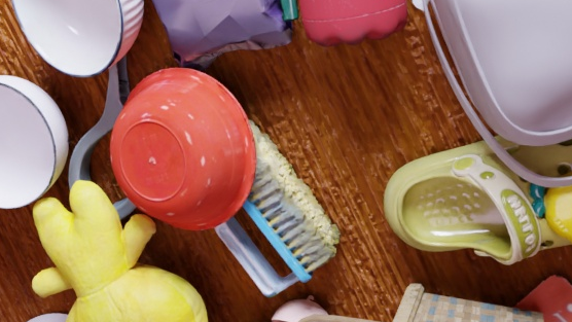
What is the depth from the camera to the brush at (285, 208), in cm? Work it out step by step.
Edges: (248, 120), (339, 241)
Actual span across the line of sight ≈ 12.1 cm
Span in the image = √((339 - 248)² + (241 - 120)²) = 151 px
Focal length ≈ 940 px
Distance = focal length × actual span / span in the image = 940 × 12.1 / 151 = 75.3 cm
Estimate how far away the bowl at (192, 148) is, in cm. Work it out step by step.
Edges: (186, 67), (186, 230)
Actual span across the line of sight ≈ 12.5 cm
Span in the image = 230 - 67 = 163 px
Distance = focal length × actual span / span in the image = 940 × 12.5 / 163 = 72.1 cm
